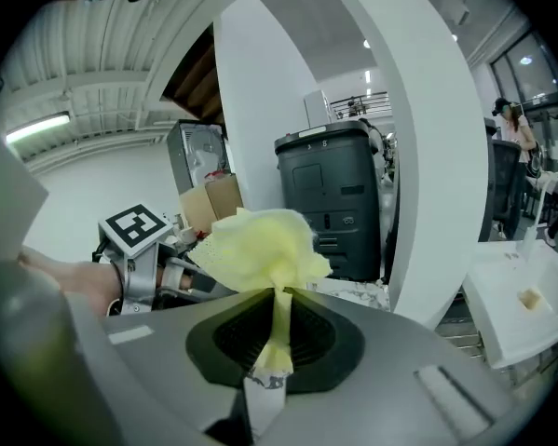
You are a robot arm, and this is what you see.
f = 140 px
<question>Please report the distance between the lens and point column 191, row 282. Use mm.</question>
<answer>134 mm.</answer>
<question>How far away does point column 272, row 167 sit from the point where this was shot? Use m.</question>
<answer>1.001 m.</answer>
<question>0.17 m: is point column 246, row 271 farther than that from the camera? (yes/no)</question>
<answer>No.</answer>
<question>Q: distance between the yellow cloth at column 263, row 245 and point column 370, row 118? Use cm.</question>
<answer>569.5 cm.</answer>
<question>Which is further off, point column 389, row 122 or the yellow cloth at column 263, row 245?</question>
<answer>Point column 389, row 122.</answer>
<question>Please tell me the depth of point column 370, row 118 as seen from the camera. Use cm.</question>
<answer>347.2 cm.</answer>
